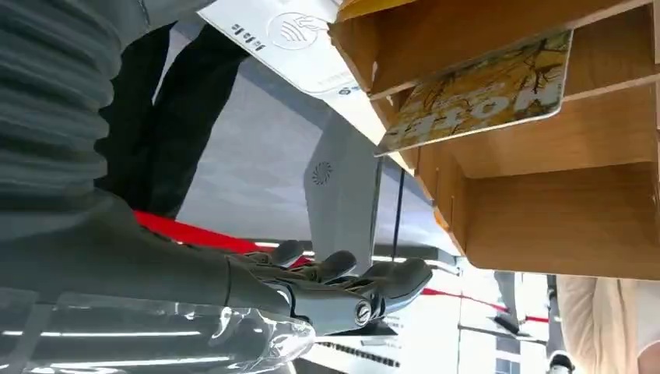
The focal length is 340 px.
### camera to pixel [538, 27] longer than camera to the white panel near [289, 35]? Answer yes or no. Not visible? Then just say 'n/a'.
no

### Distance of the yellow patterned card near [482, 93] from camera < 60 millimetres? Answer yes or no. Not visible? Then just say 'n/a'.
no

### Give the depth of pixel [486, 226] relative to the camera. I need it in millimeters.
220

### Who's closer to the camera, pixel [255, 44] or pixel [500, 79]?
pixel [500, 79]

